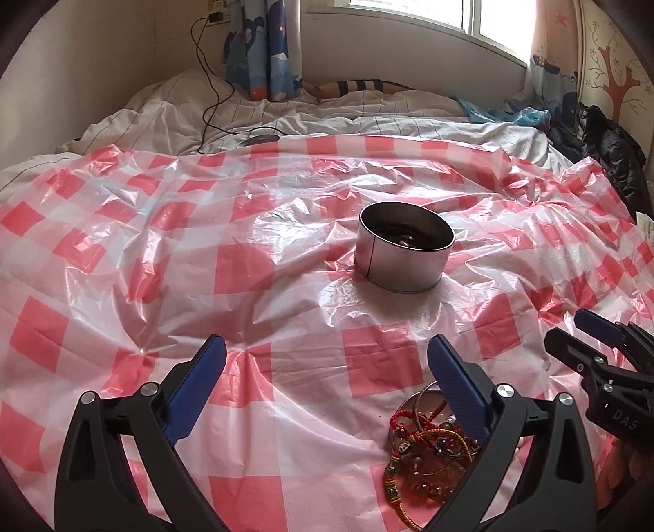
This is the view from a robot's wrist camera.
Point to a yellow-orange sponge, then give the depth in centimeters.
No yellow-orange sponge visible.
Where along the depth axis is the round metal tin, counting from the camera in centimeters?
21.0
Where in the image do you see a red-and-white checked plastic sheet, and how far from the camera (in centimeters)?
(245, 262), 23.1 cm
